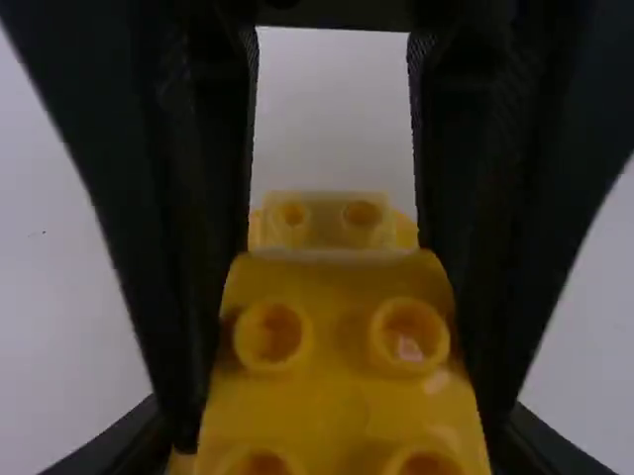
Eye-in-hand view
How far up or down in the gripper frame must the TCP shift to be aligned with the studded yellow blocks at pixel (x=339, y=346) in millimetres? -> 37 up
